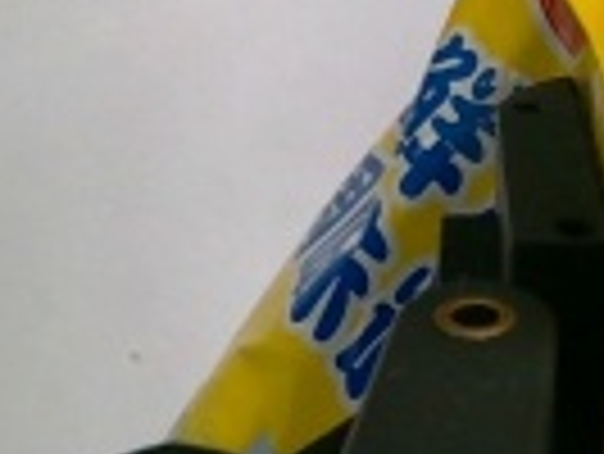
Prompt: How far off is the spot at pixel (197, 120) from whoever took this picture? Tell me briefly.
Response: The spot at pixel (197, 120) appears at a camera distance of 297mm.

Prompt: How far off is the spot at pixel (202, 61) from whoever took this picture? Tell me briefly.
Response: The spot at pixel (202, 61) appears at a camera distance of 308mm.

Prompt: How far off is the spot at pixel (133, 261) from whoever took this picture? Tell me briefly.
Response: The spot at pixel (133, 261) appears at a camera distance of 268mm.

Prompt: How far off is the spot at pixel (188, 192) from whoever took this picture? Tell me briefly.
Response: The spot at pixel (188, 192) appears at a camera distance of 284mm.

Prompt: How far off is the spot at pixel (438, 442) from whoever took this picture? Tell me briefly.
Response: The spot at pixel (438, 442) appears at a camera distance of 63mm.

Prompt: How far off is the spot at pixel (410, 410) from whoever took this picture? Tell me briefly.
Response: The spot at pixel (410, 410) appears at a camera distance of 66mm.

